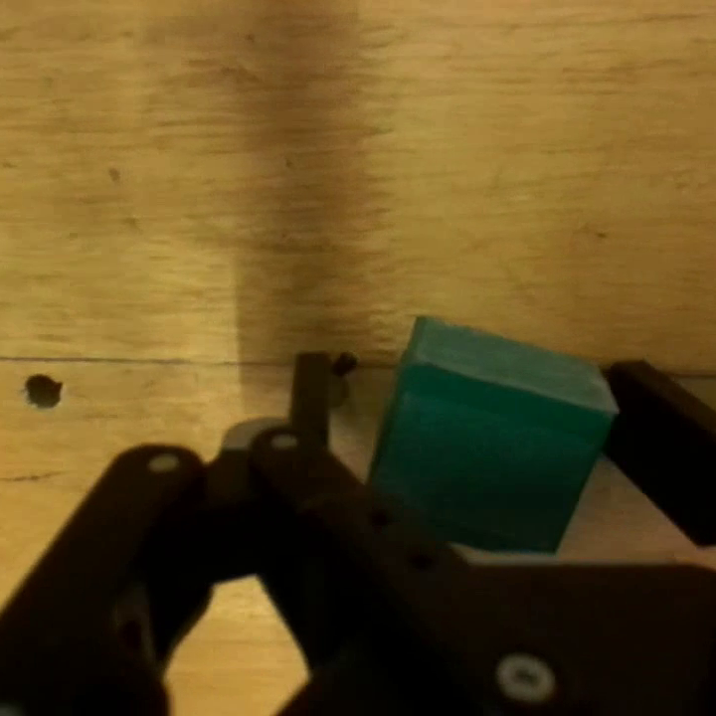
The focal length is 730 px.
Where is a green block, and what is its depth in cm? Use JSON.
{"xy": [501, 409], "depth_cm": 13.9}
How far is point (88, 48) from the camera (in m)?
0.153
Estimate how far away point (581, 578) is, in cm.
9.2
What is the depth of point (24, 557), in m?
0.205
